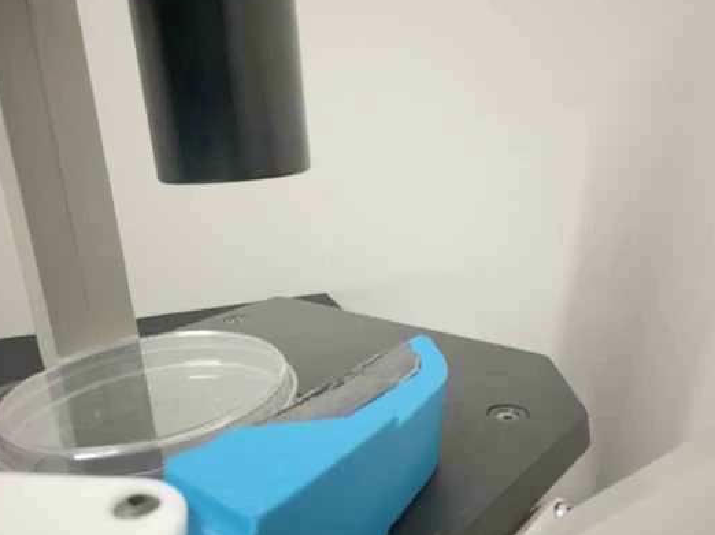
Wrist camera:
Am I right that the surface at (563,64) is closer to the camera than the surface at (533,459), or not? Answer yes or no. no
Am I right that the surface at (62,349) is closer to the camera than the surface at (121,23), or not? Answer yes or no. yes
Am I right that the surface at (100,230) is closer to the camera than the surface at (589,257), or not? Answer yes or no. yes
